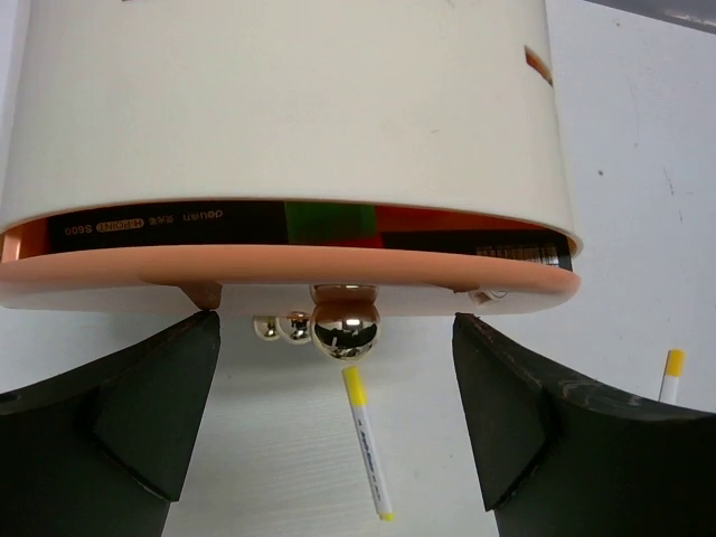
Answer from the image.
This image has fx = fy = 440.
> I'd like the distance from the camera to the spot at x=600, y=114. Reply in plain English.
Close to 502 mm.
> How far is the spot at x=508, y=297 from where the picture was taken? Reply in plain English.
Depth: 132 mm.
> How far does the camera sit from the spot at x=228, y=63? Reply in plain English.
103 mm or so.
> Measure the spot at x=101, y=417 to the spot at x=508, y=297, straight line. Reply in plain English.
It's about 109 mm.
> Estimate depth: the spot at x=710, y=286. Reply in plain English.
Approximately 517 mm.
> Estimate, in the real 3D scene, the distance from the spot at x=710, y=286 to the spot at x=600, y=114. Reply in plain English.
They're about 245 mm apart.
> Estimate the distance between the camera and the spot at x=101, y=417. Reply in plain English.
The depth is 80 mm.
